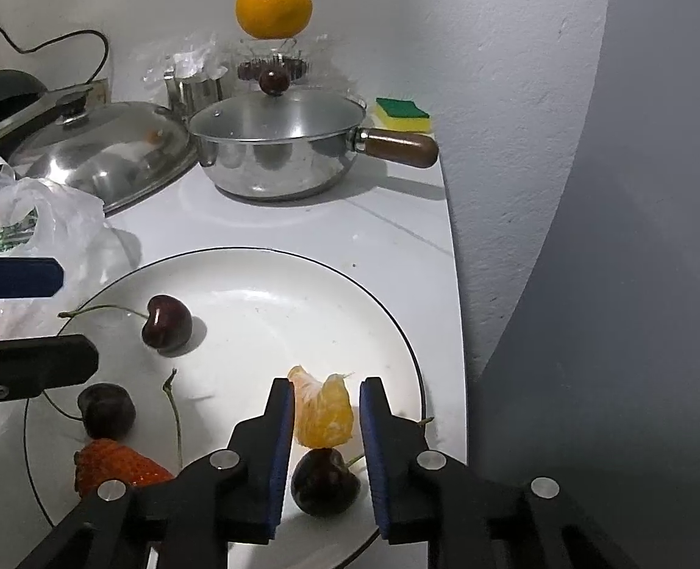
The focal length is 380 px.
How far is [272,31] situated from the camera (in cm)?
36.8

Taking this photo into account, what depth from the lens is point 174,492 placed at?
67 mm

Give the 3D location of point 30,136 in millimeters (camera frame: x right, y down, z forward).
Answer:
(-413, -198, 328)

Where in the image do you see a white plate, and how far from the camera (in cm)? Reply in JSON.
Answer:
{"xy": [271, 312], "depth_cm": 20.9}

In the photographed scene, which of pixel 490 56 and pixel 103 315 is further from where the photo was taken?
pixel 490 56

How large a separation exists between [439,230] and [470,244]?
0.42 metres

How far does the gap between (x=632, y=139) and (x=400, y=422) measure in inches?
12.88

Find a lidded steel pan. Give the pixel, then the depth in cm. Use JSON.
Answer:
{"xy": [280, 147], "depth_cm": 27.5}

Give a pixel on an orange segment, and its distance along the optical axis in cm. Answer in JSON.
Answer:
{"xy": [325, 410], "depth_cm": 12.4}

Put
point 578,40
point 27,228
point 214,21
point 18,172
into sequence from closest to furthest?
point 27,228 < point 18,172 < point 578,40 < point 214,21

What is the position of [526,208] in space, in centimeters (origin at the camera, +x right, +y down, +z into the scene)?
(32.6, -13.9, 62.8)

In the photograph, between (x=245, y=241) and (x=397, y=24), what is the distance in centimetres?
43.2

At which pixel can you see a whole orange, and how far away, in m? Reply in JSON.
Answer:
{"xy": [274, 7], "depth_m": 0.340}

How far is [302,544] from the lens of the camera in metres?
0.12

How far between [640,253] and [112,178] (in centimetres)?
49.8

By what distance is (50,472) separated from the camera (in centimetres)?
10.8

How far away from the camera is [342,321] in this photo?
0.641 feet

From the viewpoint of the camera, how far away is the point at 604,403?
265 millimetres

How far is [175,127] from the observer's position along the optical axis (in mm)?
385

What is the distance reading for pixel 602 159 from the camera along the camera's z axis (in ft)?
0.98

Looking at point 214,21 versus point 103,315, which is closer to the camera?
point 103,315

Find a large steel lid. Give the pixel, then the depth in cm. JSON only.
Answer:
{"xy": [106, 147], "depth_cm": 31.9}
